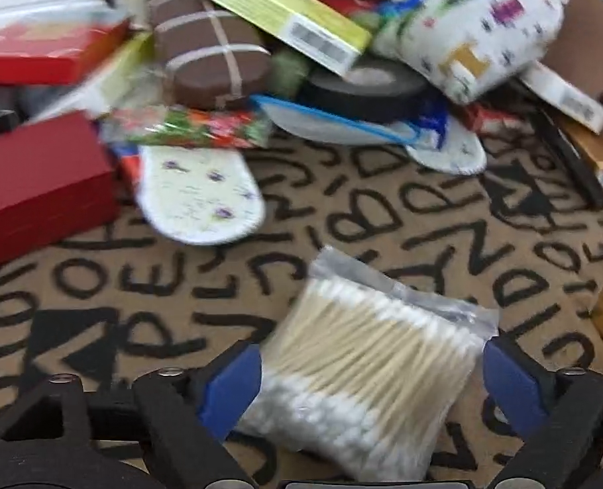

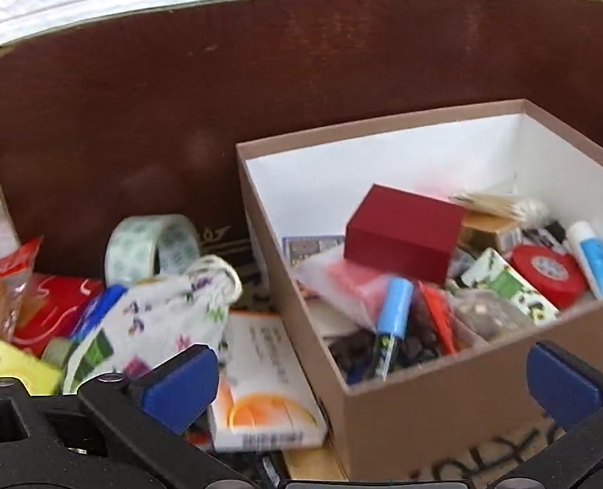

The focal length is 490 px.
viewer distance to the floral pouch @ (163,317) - 10.1 in
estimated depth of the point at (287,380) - 12.1 in
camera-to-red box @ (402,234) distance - 14.1 in
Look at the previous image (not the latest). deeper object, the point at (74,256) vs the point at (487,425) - The point at (74,256)
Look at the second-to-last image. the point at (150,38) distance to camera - 13.2 in
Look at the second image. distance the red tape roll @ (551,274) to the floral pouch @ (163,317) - 12.4 in
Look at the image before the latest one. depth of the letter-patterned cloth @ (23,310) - 8.0 in
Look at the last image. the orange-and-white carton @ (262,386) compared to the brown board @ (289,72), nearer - The orange-and-white carton
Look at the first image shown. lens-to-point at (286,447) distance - 6.3 in
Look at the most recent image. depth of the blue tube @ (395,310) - 12.8 in
